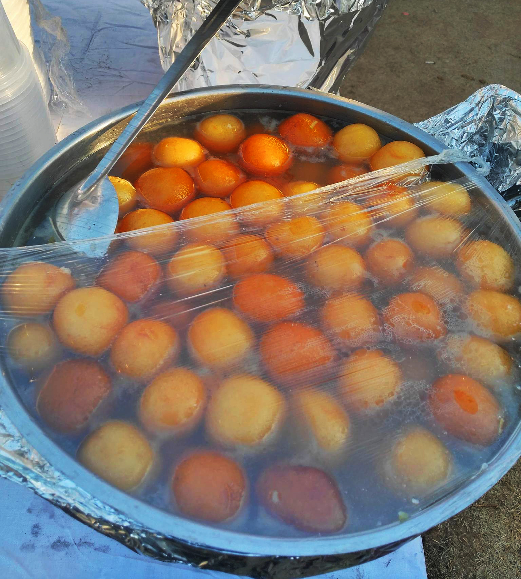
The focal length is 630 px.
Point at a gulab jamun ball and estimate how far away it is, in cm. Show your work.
Position in the image: (209, 486)
Edges: (174, 471), (243, 502)
Apparent size = sqrt((243 - 174)^2 + (502 - 471)^2) = 76 px
Real size ≈ 4.1 cm
Distance from the camera = focal length * real size / apparent size = 630 * 4.1 / 76 = 34.0 cm
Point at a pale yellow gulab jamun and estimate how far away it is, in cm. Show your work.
Position in the image: (244, 413)
Edges: (206, 427), (284, 398)
Apparent size = sqrt((284 - 206)^2 + (427 - 398)^2) = 83 px
Real size ≈ 4.7 cm
Distance from the camera = focal length * real size / apparent size = 630 * 4.7 / 83 = 35.7 cm
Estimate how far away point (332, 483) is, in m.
0.345
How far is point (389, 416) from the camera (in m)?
0.362
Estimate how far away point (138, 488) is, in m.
0.341
